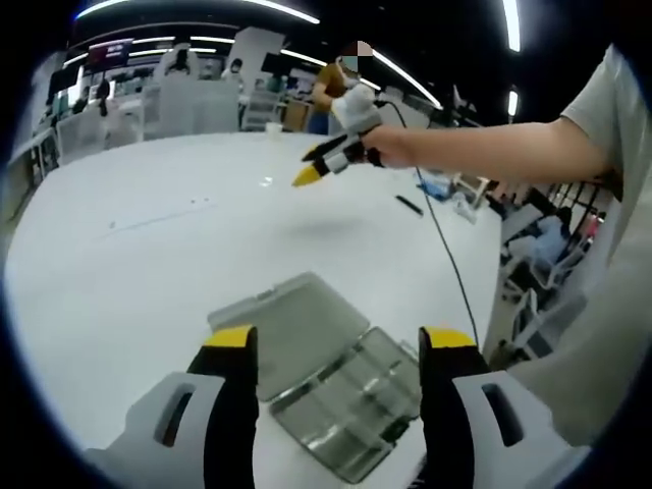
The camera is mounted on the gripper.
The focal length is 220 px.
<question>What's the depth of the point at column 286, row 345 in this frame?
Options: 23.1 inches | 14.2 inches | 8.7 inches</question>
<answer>8.7 inches</answer>
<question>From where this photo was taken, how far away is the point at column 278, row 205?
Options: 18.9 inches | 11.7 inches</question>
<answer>18.9 inches</answer>
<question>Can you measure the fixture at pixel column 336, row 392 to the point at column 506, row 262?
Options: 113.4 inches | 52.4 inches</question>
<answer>113.4 inches</answer>
